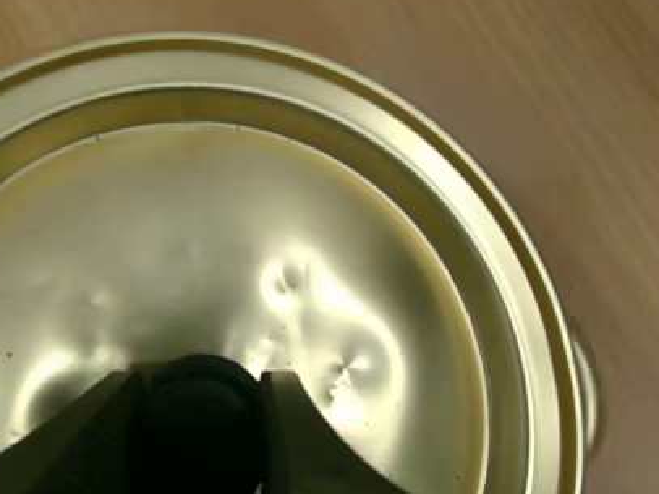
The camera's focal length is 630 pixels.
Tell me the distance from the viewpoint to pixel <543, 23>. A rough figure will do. 12 in
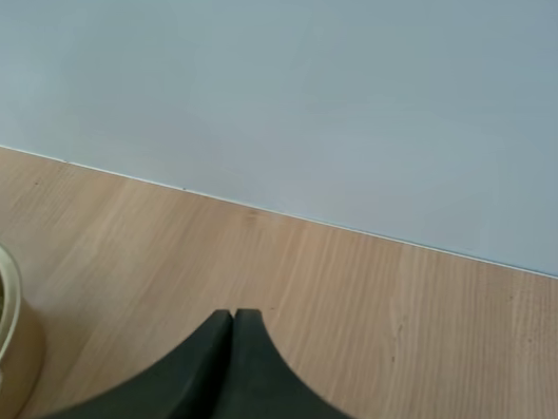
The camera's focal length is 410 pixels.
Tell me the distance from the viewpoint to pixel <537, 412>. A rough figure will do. 10 in
